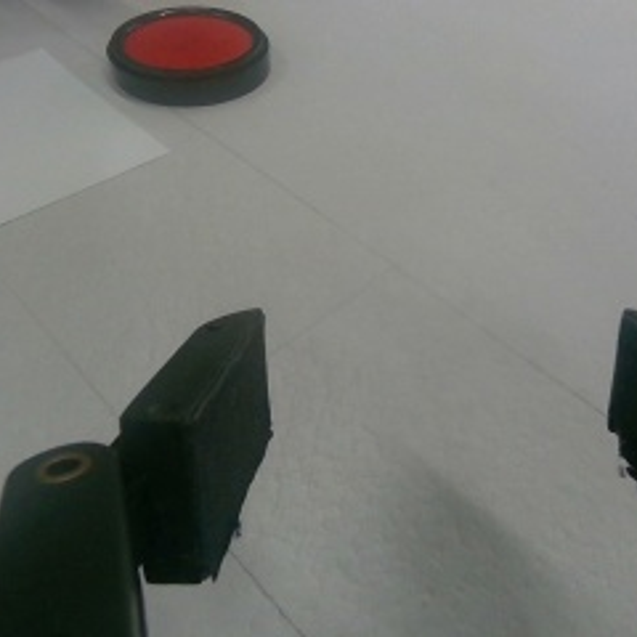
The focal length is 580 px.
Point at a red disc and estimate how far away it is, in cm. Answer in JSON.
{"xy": [184, 43], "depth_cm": 25.2}
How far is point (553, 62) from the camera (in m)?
0.289
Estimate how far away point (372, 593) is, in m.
0.123
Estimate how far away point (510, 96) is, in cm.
26.5
